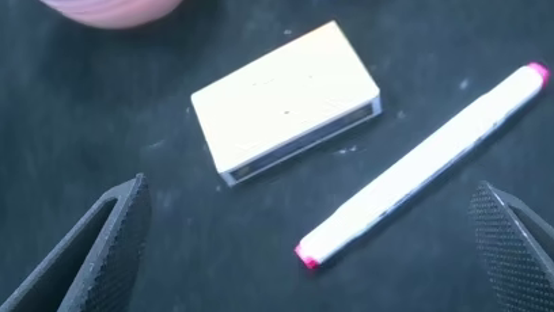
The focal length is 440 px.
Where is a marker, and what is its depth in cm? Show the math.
Location: (471, 125)
Edges: (302, 258), (544, 68)
Span in pixels = sqrt((544 - 302)^2 + (258 - 68)^2) = 308 px
Actual span ≈ 15.1 cm
Distance from the camera = focal length * actual span / span in pixels = 440 * 15.1 / 308 = 21.6 cm
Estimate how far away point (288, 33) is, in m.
0.285
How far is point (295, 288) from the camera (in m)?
0.221
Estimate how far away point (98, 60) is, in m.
0.331
